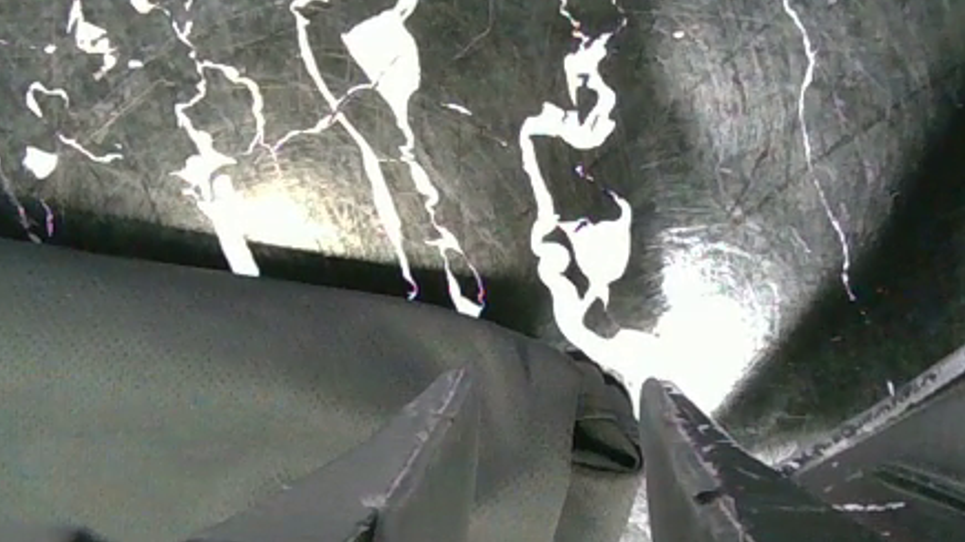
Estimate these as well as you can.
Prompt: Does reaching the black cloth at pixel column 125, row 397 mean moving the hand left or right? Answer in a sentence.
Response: For the black cloth at pixel column 125, row 397, it's left.

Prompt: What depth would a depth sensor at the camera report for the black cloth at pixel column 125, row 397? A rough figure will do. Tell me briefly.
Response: Depth: 18 centimetres.

